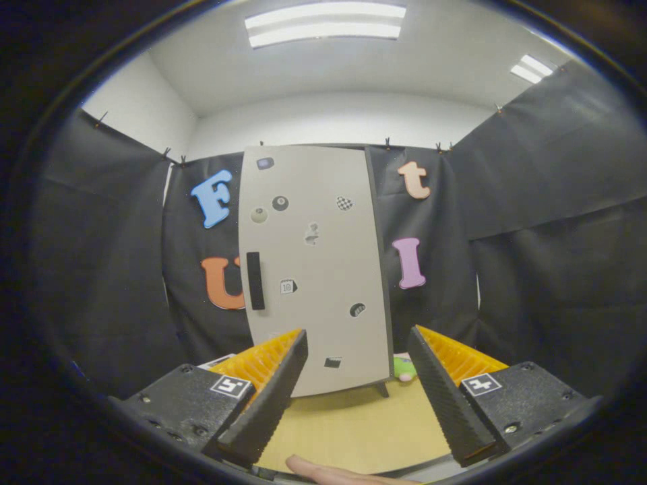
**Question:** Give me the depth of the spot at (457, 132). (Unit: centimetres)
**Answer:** 139.1 centimetres

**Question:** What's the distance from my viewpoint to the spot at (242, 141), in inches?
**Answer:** 58.9 inches

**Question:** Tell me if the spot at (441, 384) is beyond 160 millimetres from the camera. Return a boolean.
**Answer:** False

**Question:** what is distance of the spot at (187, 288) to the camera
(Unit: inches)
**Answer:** 38.9 inches

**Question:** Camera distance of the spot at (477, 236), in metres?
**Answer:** 1.008 metres

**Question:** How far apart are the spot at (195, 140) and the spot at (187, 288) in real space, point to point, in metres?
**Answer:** 1.588 metres

